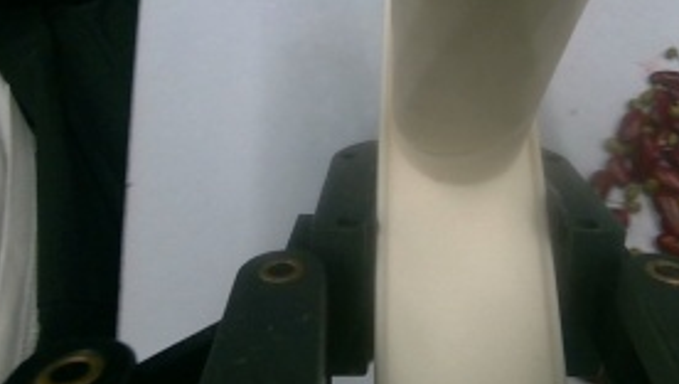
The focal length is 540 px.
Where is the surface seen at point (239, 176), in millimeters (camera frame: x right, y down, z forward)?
(-34, -6, 192)

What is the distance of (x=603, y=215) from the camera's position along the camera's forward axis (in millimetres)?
79

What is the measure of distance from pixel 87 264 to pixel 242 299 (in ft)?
0.64

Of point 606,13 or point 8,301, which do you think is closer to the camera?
point 606,13

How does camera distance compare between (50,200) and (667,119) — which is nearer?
(667,119)

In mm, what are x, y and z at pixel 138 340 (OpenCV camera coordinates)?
(-60, 45, 172)

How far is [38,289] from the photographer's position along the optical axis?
23.2cm

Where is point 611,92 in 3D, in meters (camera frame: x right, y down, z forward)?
(0.099, -0.036, 0.184)

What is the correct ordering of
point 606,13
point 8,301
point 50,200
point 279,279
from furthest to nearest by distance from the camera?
point 50,200, point 8,301, point 606,13, point 279,279

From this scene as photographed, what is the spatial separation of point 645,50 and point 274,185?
14.8 centimetres

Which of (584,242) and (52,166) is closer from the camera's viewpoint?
(584,242)

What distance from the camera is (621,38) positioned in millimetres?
194

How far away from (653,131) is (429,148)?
0.12 metres

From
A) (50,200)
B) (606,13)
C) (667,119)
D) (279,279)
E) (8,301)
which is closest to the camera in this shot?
(279,279)

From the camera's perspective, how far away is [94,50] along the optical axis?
11.56 inches

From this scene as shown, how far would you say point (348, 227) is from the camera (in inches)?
3.23

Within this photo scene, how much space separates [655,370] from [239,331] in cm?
4.8

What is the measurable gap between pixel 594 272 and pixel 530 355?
0.02 meters

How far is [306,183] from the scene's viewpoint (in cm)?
18.7

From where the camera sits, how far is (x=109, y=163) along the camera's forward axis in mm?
264

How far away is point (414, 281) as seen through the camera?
0.269ft

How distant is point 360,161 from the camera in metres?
0.10
